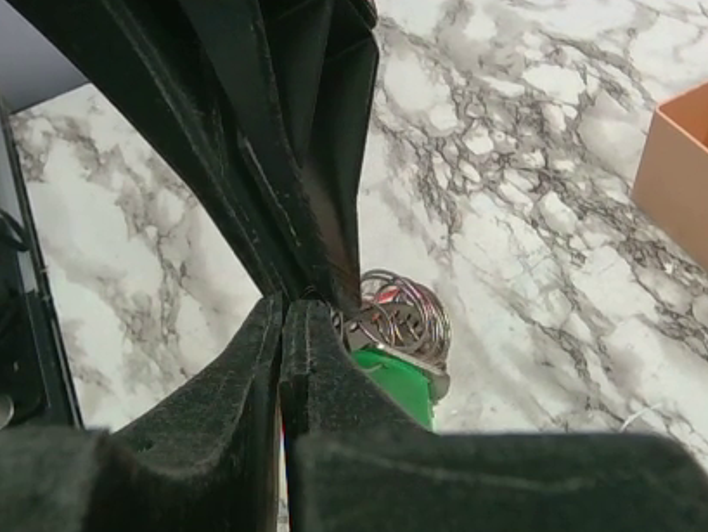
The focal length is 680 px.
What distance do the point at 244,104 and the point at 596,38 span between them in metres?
0.558

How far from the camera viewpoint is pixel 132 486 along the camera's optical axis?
0.116 ft

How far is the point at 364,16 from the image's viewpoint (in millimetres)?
180

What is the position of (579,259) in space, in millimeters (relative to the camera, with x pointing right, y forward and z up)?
(156, 482, 5)

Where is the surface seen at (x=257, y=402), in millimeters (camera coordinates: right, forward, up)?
(-13, 89, -18)

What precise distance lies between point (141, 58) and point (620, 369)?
0.377 metres

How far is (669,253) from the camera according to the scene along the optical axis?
0.476m

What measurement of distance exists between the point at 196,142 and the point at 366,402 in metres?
0.078

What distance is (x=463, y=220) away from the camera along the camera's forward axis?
513mm

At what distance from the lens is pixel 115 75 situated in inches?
5.54

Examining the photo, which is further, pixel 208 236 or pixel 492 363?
pixel 208 236

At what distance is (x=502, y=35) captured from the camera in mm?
632

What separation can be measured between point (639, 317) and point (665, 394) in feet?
0.174

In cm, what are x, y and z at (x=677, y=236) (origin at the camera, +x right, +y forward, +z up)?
(22.2, 47.6, 2.1)

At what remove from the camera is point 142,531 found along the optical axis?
3.8cm

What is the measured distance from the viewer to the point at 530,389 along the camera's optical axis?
0.434 m

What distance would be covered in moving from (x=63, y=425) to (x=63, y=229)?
17.9 centimetres

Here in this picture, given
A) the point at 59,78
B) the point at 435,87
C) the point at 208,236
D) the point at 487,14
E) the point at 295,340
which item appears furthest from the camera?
the point at 59,78

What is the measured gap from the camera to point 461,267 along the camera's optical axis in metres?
0.490

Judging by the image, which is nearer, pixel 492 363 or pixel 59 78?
pixel 492 363

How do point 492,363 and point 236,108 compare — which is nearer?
point 236,108

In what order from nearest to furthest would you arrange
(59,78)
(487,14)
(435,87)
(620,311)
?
(620,311) → (435,87) → (487,14) → (59,78)

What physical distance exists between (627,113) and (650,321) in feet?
0.635
